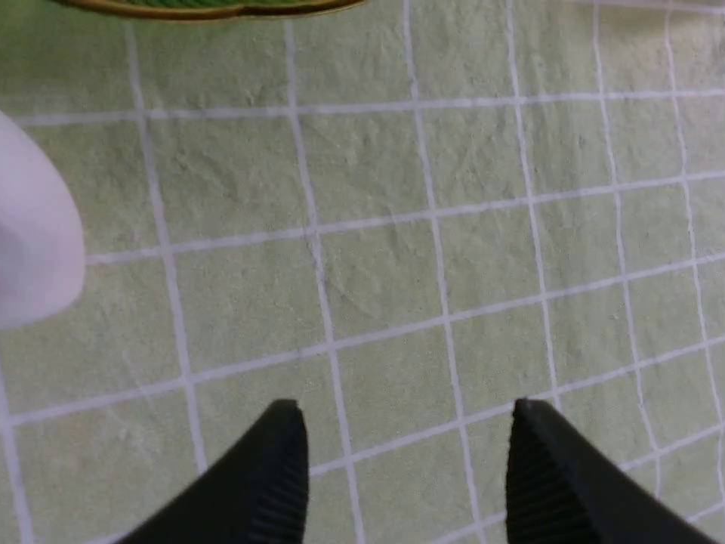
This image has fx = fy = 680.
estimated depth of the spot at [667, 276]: 308 millimetres
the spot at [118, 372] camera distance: 200 millimetres
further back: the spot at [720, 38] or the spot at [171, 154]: the spot at [720, 38]
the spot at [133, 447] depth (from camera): 202 millimetres
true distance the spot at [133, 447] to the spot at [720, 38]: 320 millimetres
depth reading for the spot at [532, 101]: 274 millimetres
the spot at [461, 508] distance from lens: 253 millimetres
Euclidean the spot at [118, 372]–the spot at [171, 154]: 66 millimetres
